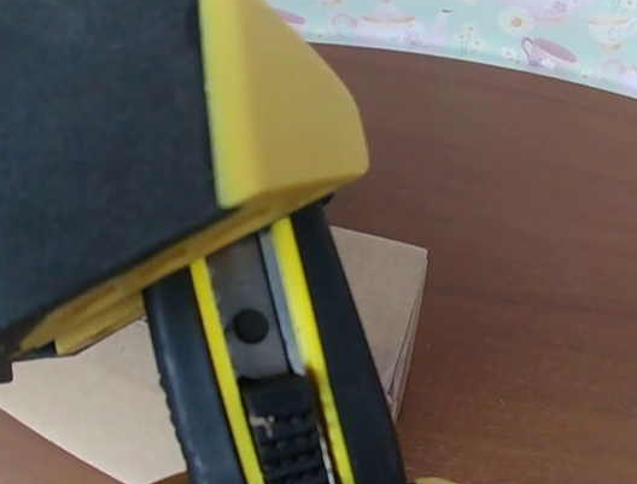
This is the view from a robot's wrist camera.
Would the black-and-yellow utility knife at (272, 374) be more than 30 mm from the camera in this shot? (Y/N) Y.
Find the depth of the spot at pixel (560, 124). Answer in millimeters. 446 mm.
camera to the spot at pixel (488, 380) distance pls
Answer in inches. 13.2 in.
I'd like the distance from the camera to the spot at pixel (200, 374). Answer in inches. 2.7 in.
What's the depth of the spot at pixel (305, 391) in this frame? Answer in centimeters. 7.0 cm.
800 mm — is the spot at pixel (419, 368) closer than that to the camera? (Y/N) Y.
